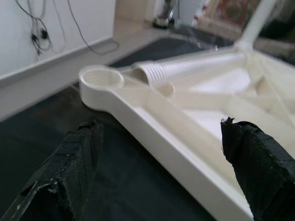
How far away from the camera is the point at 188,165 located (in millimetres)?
154

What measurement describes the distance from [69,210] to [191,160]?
4.29 inches

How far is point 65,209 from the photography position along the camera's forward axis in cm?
6.2

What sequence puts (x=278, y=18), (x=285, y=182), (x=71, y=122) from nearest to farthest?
(x=285, y=182) < (x=71, y=122) < (x=278, y=18)

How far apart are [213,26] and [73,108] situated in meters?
0.91

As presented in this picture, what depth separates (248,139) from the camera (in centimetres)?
7.9

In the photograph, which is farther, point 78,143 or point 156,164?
point 156,164

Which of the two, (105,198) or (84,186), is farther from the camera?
(105,198)

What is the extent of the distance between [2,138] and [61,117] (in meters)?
0.05

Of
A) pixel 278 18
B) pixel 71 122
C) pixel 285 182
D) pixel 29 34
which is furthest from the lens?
pixel 29 34

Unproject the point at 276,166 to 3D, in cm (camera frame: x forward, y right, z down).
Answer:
(6.4, 4.4, 2.0)

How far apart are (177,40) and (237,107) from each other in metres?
0.30

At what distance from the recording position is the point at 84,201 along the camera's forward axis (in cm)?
7.7

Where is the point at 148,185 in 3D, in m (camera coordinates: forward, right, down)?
(0.155, 0.000, 0.064)

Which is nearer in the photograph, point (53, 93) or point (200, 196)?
point (200, 196)

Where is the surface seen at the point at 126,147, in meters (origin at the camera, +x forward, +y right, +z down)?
(0.179, -0.021, 0.037)

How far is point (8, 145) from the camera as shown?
0.15 metres

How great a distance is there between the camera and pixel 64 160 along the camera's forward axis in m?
0.07

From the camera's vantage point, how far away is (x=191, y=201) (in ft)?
0.51

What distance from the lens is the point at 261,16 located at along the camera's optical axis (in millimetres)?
442

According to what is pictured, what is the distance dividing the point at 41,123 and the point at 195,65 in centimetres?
23.2

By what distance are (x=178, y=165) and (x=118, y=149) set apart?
5.7 cm

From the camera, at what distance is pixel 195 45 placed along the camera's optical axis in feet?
1.61
